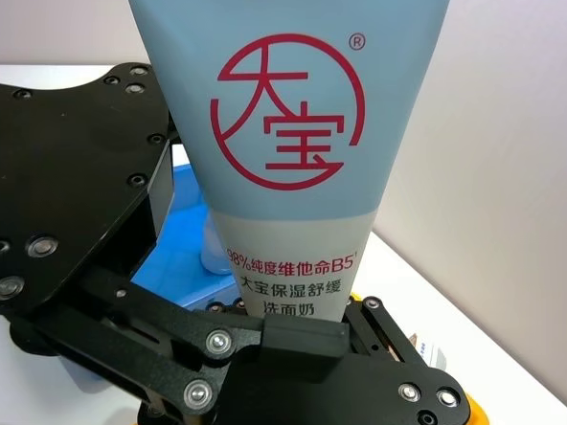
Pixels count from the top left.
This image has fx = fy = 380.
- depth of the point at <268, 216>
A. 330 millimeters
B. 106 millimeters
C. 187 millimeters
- B
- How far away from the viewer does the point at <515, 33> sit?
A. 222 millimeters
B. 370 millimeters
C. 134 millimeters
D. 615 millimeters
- B
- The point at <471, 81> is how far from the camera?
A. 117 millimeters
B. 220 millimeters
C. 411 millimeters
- C
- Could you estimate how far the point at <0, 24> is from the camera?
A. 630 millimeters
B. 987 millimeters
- A
